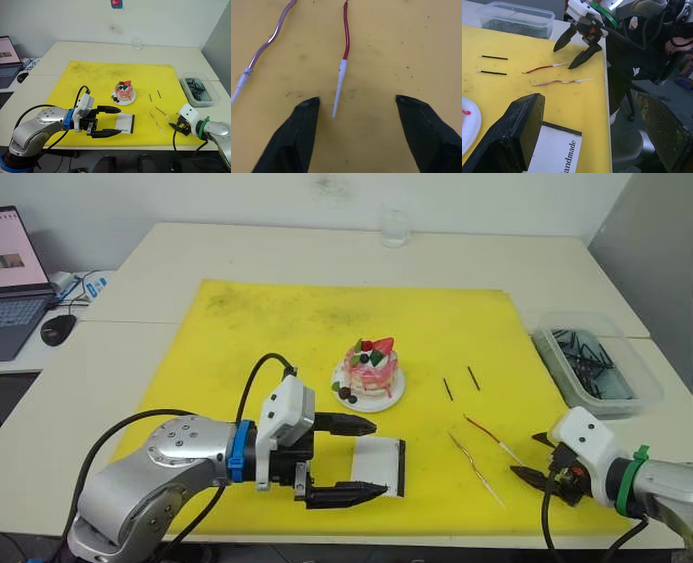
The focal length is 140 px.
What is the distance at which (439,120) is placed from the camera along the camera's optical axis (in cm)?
6.7

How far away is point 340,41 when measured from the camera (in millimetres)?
119

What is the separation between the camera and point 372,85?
114mm

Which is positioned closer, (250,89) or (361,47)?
(250,89)

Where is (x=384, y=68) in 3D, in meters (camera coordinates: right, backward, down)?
(0.032, -0.121, -0.015)

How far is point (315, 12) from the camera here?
0.400 feet

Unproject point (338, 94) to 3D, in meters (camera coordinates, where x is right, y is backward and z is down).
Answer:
(-0.006, -0.106, 0.007)

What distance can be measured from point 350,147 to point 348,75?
54mm

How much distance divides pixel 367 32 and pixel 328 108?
7.5 cm

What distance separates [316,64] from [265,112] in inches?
1.99

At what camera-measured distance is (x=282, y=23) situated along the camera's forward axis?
11.4cm

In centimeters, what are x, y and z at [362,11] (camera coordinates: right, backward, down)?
(1.4, -13.1, -7.0)

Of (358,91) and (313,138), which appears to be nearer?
(313,138)

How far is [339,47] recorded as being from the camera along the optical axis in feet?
0.386

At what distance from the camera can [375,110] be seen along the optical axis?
0.109 meters

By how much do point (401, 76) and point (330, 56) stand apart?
0.209ft

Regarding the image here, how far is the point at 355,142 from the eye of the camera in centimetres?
10.0

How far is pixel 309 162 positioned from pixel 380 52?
10.0cm

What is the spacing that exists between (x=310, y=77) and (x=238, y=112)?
53 millimetres

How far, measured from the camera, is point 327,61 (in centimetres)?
11.3
